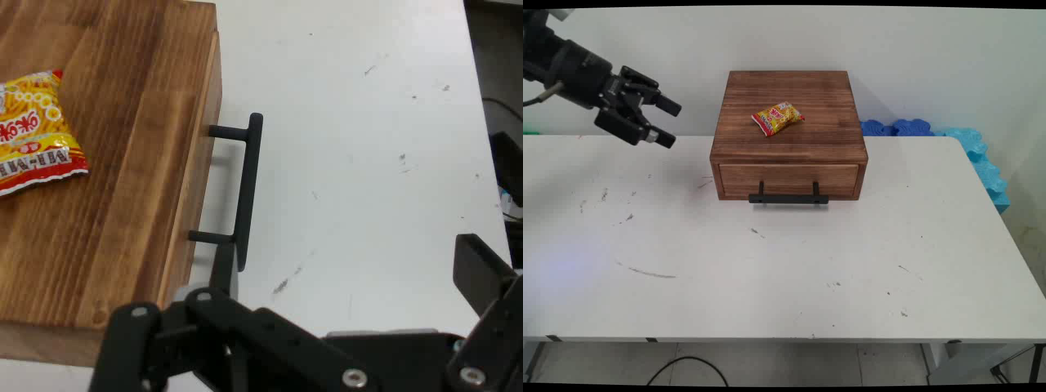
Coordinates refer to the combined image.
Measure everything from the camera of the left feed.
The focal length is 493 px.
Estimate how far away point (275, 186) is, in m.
0.551
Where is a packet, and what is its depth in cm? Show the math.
Position in the image: (33, 136)
Edges: (17, 78), (45, 182)
Size in pixels = √((45 − 17)² + (182 − 78)²) = 108 px
Actual size ≈ 8.9 cm
Distance from the camera = focal length × actual size / size in pixels = 493 × 8.9 / 108 = 40.6 cm
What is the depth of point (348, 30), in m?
0.695
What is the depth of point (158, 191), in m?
0.394
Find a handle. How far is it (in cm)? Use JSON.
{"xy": [247, 190], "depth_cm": 48.3}
